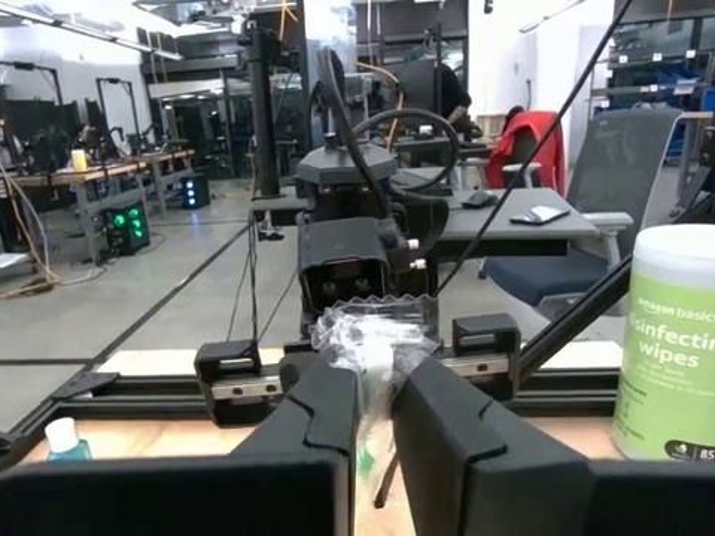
1. How far from the spot at (166, 484) is the spot at (504, 145) in m? Round it.
3.7 metres.
2. Let me know the depth of the spot at (11, 139). [m] Round it.
4.1 metres.
3. How far does the camera sit from the spot at (37, 142) in m? Round it.
4.3 metres.
4. Distance from the spot at (97, 148) to the spot at (37, 142) in m? Round it.
0.7 metres.
5. Need to know if the spot at (504, 145) is further from the camera than the spot at (97, 148). Answer yes or no.
No.
6. Find out if the spot at (188, 225) is farther than 3.1 metres from the camera
Answer yes or no.
Yes.
7. Estimate how far from the lens the spot at (557, 180) is. [m] Round it.
3.3 metres.
8. Taking depth into account, what's the distance between the spot at (11, 139) and the spot at (188, 225) in m? Round it.
2.1 metres.
